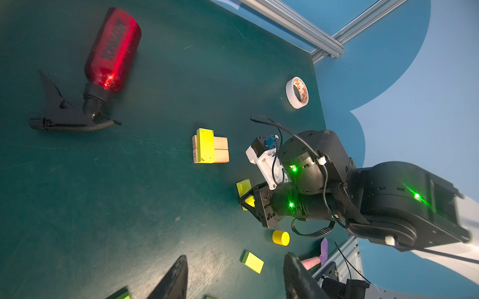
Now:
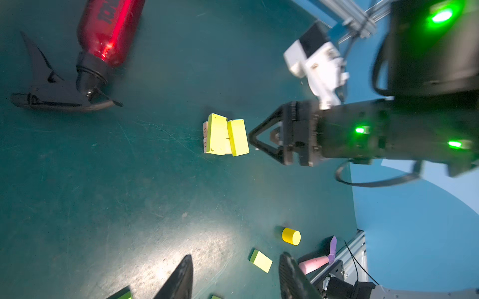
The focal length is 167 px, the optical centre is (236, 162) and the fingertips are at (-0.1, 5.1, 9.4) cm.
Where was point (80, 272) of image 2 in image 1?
[83, 273]
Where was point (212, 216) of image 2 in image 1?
[203, 220]
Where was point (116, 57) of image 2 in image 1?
[116, 86]
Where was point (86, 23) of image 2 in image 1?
[92, 61]
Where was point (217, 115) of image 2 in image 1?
[204, 129]
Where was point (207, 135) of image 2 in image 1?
[196, 147]
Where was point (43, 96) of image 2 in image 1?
[55, 119]
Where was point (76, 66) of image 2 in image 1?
[83, 94]
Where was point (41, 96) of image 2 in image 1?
[54, 119]
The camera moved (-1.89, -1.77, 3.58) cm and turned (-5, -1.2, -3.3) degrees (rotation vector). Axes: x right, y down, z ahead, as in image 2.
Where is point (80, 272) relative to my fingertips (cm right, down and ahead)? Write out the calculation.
Match in image 1: (83, 273)
Lens distortion: small
With the camera's turn undone = (83, 273) rotated by (5, 1.2, 3.3) degrees = (91, 243)
Parallax in y = 243 - 272 = -29 px
Pixels from centre = 243 - 162 = 81 px
Depth = (focal length · move down - pixels from centre · move ahead) / parallax = (167 · (-1.77) - 81 · 3.58) / (-29) = (-295.59 - 289.98) / (-29) = -585.57 / (-29) = 20.2 cm
Right of the camera ≈ -18.9 cm
Down from the camera ≈ 12.4 cm
From the fingertips = (right, down, depth) - fingertips = (-18.9, 12.4, 20.2) - (-0.1, 5.1, 9.4) = (-18.8, 7.3, 10.8) cm
Between the fingers? no
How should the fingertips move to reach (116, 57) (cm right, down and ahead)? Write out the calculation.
Match in image 1: (116, 86)
Lens distortion: small
With the camera's turn undone = (116, 86) rotated by (5, 1.2, 3.3) degrees = (121, 62)
Parallax in x = 121 - 116 = 5 px, too small to triangulate
Depth ≈ 19.9 cm
Right of the camera ≈ -14.2 cm
Down from the camera ≈ -11.8 cm
From the fingertips = (right, down, depth) - fingertips = (-14.2, -11.8, 19.9) - (-0.1, 5.1, 9.4) = (-14.1, -16.9, 10.5) cm
Between the fingers? no
